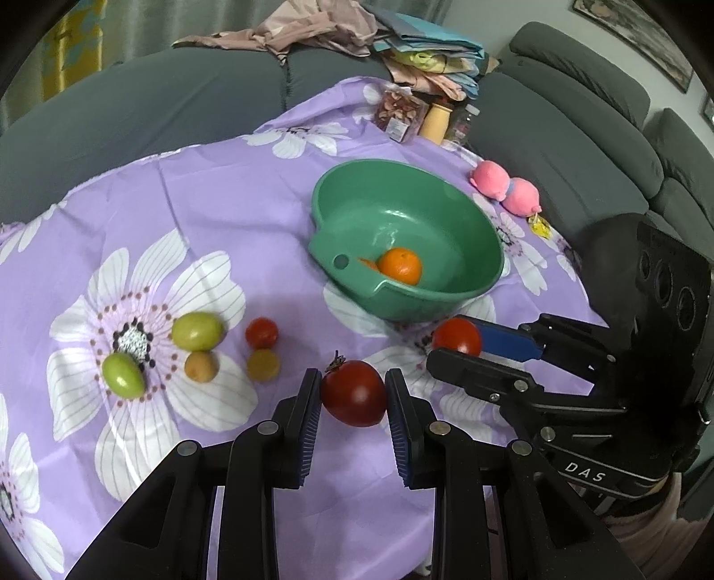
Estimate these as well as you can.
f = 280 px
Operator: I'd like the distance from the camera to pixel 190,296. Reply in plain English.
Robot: It's roughly 21.5 cm from the lens.
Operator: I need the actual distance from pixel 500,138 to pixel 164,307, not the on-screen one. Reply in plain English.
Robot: ~83.0 cm
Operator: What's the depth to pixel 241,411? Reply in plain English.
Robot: Around 19.1 cm.
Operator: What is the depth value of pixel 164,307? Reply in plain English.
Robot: I'd say 20.4 cm.
